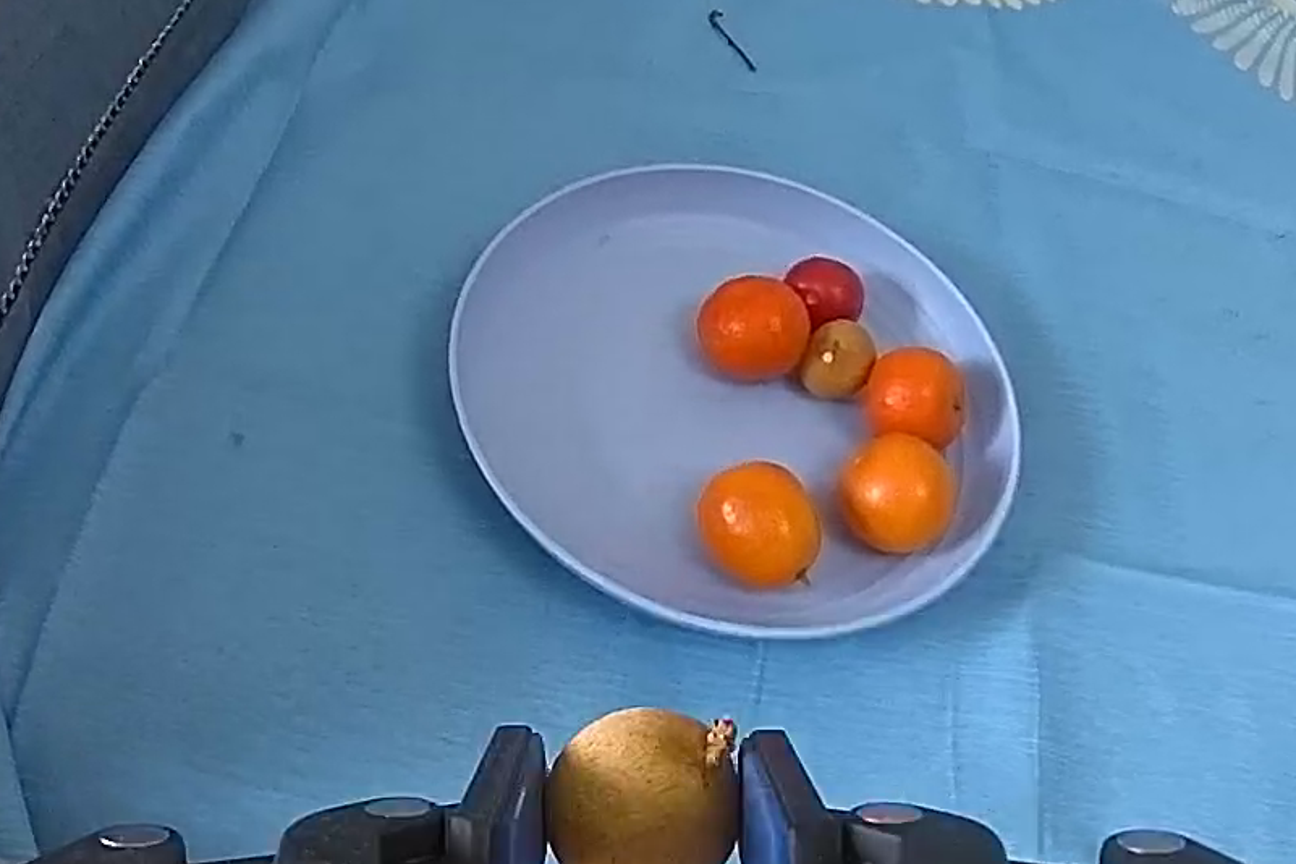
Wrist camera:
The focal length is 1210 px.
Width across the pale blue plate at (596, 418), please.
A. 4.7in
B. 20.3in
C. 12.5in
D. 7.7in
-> D. 7.7in
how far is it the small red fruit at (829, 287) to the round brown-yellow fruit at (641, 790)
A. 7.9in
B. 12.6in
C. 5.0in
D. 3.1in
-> B. 12.6in
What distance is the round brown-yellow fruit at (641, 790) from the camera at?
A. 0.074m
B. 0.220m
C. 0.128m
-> C. 0.128m
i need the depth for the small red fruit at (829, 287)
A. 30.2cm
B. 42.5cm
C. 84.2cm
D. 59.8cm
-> B. 42.5cm
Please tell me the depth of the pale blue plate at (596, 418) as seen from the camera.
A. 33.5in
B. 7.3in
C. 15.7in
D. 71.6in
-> C. 15.7in
